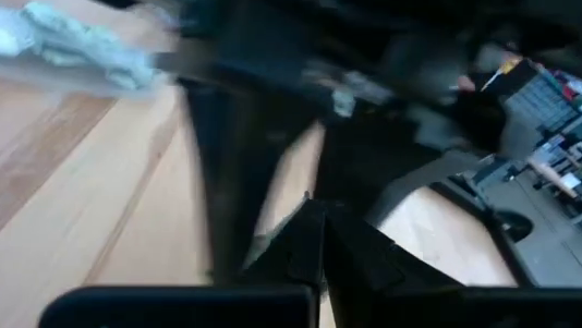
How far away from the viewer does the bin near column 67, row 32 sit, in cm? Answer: roughly 24.5 centimeters
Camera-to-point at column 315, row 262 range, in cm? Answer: roughly 6.7 centimeters
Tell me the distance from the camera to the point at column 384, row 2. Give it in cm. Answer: roughly 8.7 centimeters
